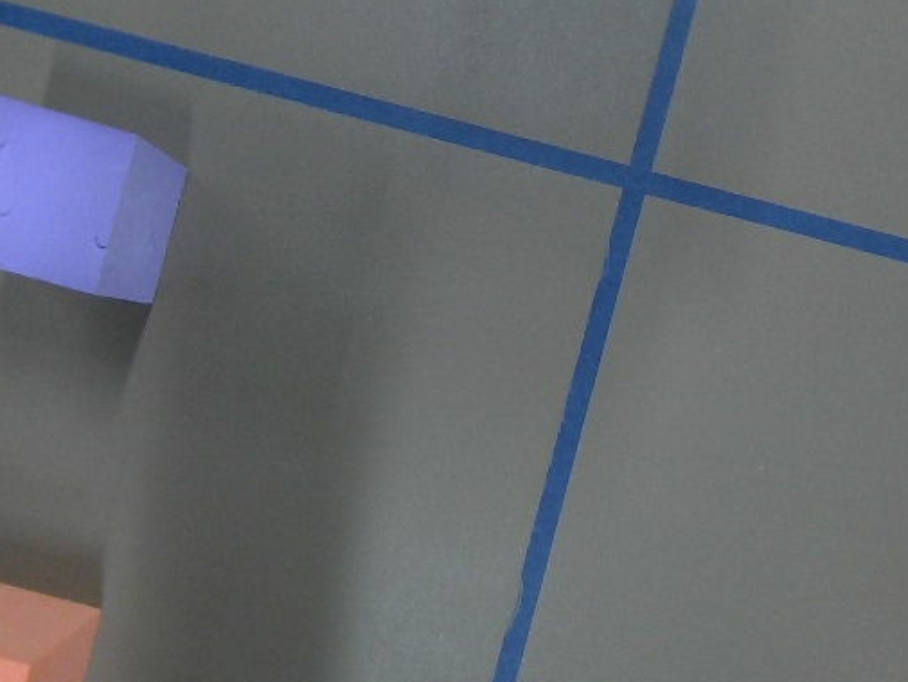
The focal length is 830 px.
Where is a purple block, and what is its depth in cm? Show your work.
Location: (63, 200)
Edge pixels: (40, 280), (84, 122)
Apparent size = sqrt((84 - 40)**2 + (280 - 122)**2) = 164 px
Physical size ~ 5.9 cm
Depth = focal length * physical size / apparent size = 830 * 5.9 / 164 = 29.9 cm
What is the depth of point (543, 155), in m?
0.36
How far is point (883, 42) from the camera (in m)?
0.36
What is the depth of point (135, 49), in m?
0.36
